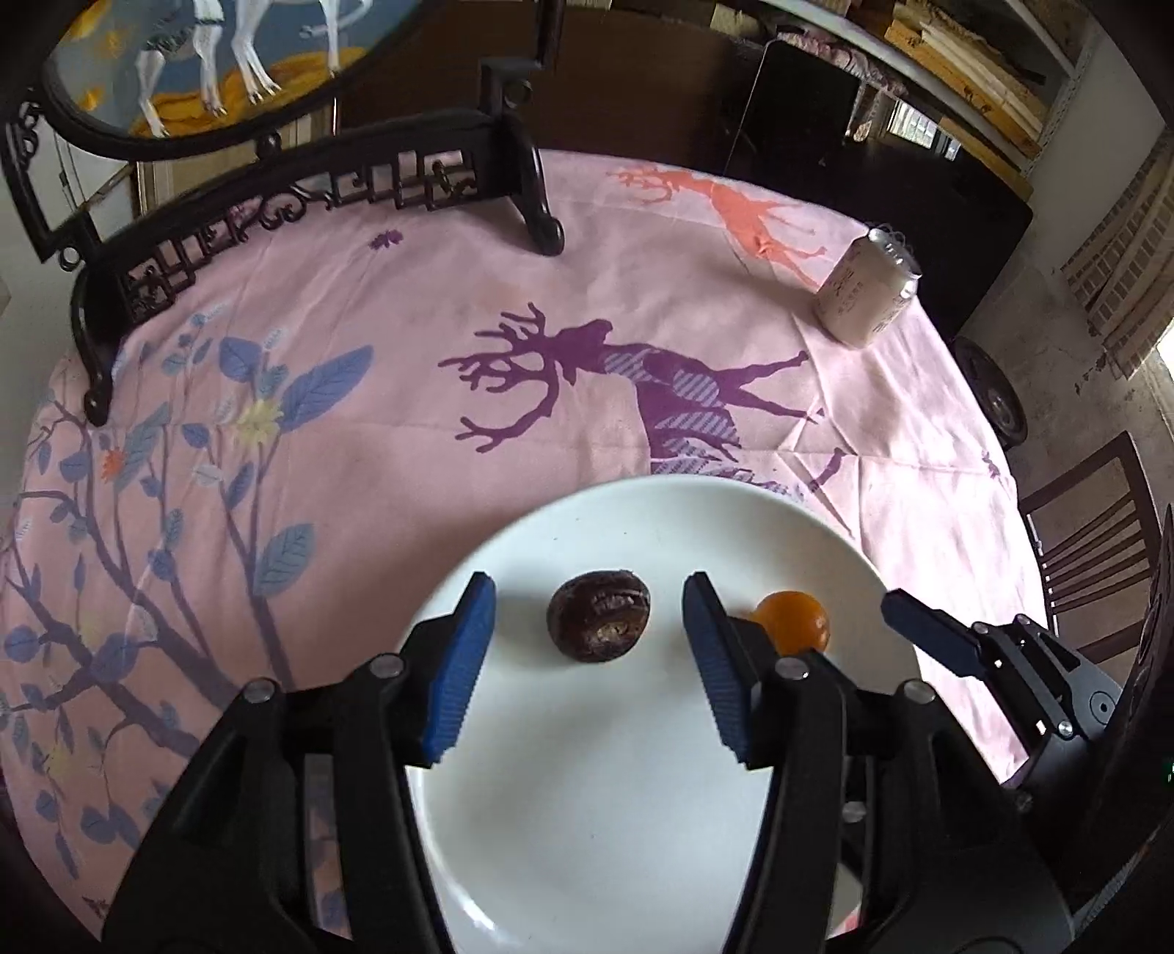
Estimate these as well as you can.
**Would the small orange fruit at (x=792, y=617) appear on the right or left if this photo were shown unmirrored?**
right

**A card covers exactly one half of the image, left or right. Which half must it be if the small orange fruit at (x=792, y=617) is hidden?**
right

